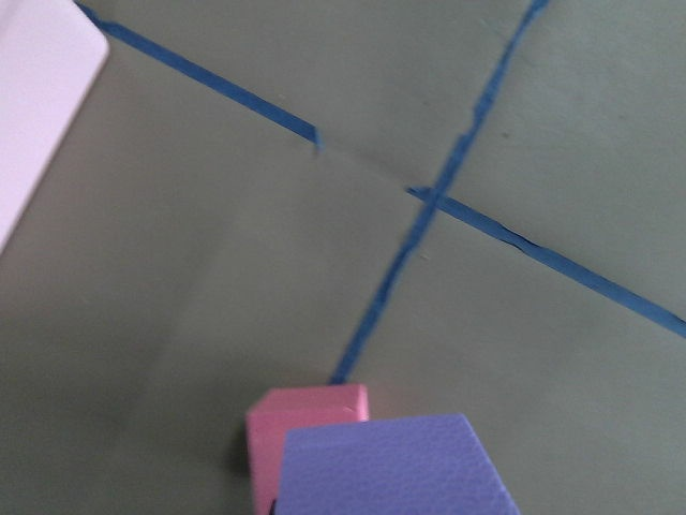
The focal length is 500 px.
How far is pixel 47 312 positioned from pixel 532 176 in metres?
0.338

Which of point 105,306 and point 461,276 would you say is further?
point 105,306

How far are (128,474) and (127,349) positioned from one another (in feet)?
0.271

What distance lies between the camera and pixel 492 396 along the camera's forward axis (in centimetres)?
31.1

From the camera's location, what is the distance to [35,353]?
0.340 meters

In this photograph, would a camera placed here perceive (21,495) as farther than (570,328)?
Yes

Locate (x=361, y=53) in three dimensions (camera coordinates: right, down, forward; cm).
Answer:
(1.2, -13.6, 33.2)

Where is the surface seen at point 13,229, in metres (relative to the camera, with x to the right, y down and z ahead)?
(-0.232, -0.019, 0.346)

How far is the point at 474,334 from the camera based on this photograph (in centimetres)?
31.4

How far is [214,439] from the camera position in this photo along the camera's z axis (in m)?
0.325

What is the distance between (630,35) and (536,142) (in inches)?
3.59

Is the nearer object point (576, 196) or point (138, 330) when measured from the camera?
point (576, 196)

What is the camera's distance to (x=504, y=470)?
12.10 inches

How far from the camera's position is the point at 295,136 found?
0.333m

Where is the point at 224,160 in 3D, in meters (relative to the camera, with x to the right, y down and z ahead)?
(-0.081, -0.065, 0.337)

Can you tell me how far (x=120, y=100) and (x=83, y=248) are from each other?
0.348ft

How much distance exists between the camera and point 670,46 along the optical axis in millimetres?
314

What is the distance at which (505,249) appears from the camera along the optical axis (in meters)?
0.316

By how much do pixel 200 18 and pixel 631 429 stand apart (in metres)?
0.388

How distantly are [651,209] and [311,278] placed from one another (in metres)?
0.219

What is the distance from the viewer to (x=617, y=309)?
0.307 meters
